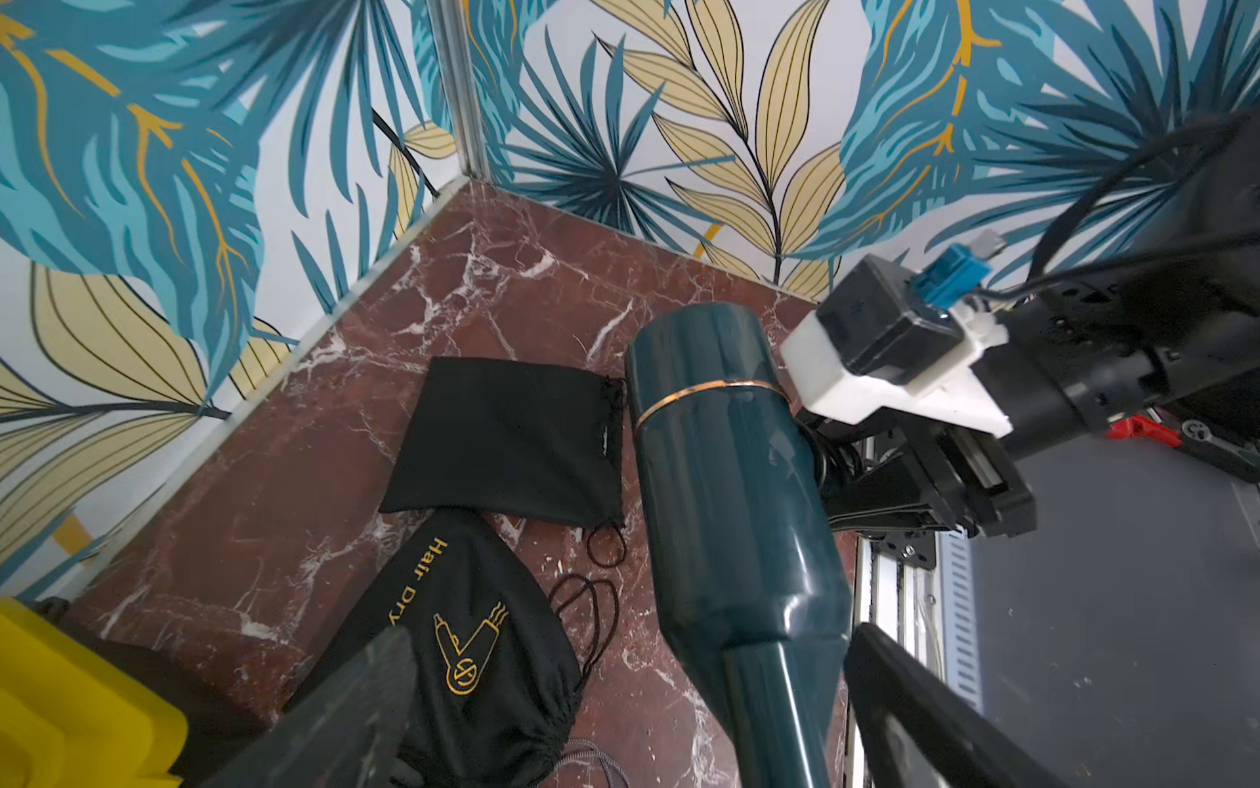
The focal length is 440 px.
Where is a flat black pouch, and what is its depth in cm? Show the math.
Location: (512, 437)
Opposite edges: (405, 432), (621, 450)
Size in pixels = sqrt((621 - 405)**2 + (450 - 432)**2) = 217 px
Real size ~ 24.3 cm
Distance = focal length * real size / size in pixels = 440 * 24.3 / 217 = 49.3 cm
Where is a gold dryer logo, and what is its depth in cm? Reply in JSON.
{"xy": [470, 654], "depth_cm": 36.8}
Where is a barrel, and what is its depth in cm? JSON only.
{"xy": [723, 490], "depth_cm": 14.4}
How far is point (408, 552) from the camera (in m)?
0.397
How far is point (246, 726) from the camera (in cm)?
34.5
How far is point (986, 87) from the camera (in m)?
0.498
